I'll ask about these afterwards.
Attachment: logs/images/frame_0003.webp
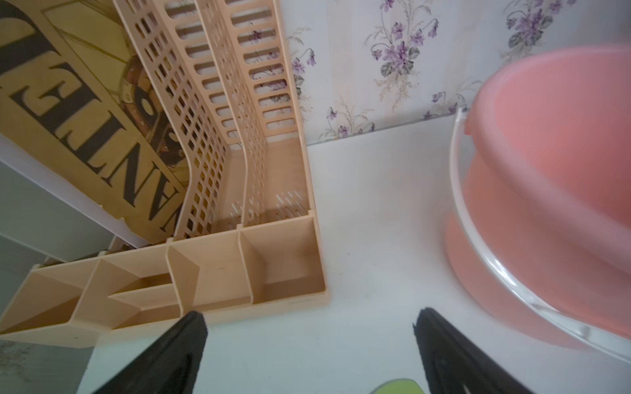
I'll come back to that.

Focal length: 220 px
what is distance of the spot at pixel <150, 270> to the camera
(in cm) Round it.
27cm from the camera.
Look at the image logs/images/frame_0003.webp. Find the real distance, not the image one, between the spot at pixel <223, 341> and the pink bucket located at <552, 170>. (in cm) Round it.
I'd say 42cm.
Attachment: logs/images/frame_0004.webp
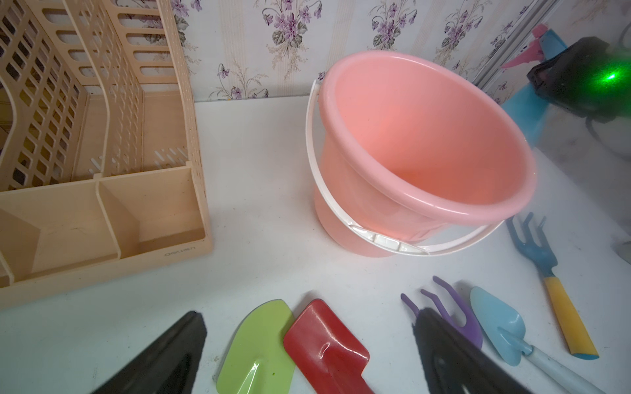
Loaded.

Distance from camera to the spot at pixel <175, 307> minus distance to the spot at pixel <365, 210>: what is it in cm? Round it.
About 4cm.
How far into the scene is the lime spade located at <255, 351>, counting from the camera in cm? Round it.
That's 24cm.
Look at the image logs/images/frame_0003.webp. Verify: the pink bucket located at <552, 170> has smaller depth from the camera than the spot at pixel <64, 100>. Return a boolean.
False
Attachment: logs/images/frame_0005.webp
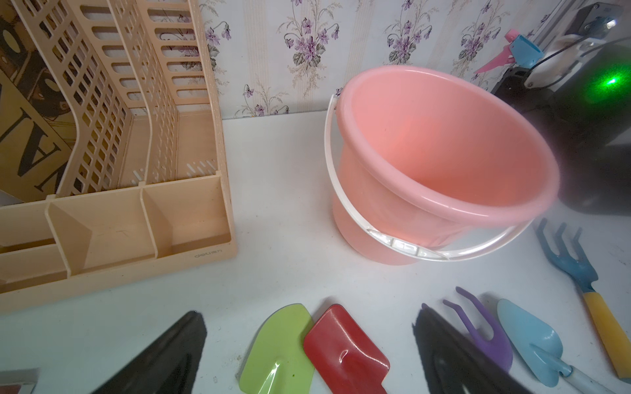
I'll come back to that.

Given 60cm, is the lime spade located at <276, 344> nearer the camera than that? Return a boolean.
True
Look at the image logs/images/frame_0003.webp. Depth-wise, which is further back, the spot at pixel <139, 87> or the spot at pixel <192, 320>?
The farther one is the spot at pixel <139, 87>.
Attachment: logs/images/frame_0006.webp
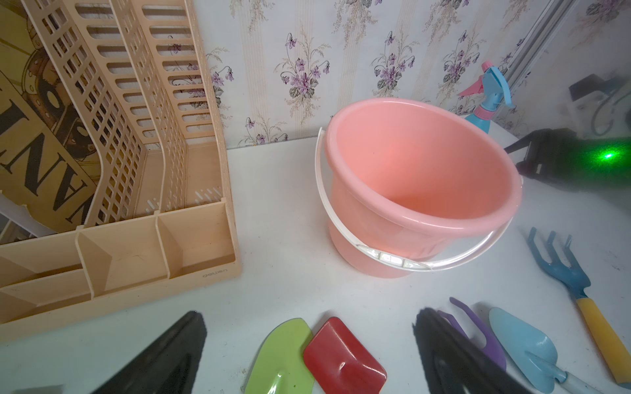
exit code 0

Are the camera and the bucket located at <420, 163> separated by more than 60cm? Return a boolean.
False
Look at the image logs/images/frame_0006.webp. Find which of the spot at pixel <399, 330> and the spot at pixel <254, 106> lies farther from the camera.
The spot at pixel <254, 106> is deeper.
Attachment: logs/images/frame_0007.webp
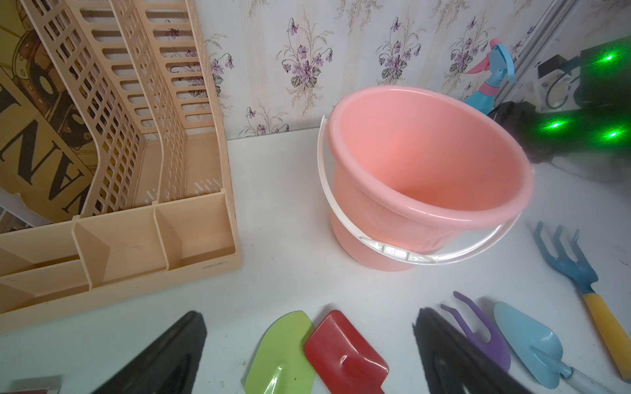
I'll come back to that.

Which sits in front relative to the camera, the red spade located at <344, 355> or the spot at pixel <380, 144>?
That's the red spade located at <344, 355>.
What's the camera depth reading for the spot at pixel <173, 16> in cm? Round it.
Around 35cm.
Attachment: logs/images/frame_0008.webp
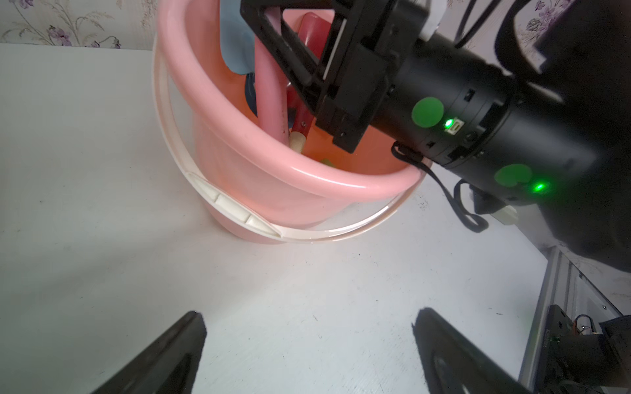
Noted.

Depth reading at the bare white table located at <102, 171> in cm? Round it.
Depth: 25cm.
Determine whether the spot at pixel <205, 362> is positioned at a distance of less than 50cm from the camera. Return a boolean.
True
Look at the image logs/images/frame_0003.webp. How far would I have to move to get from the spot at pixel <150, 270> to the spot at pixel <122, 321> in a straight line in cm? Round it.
It comes to 6cm.
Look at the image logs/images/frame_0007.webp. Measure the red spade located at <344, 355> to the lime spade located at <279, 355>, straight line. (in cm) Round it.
The distance is about 8cm.
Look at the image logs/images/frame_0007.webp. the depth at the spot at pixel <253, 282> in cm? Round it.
It's about 31cm away.
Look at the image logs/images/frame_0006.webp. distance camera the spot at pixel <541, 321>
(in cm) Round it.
It's roughly 32cm from the lens.
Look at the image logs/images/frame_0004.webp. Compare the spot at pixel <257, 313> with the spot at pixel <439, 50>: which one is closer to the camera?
Pretty sure it's the spot at pixel <257, 313>.
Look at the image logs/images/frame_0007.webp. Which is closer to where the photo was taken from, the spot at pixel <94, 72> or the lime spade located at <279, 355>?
I'd say the lime spade located at <279, 355>.
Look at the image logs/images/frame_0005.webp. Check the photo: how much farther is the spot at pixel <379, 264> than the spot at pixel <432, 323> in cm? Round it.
Something like 24cm.
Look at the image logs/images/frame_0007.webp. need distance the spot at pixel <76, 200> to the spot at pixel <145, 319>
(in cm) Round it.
Estimated: 17cm.
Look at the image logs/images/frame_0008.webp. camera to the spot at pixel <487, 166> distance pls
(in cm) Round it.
Approximately 12cm.
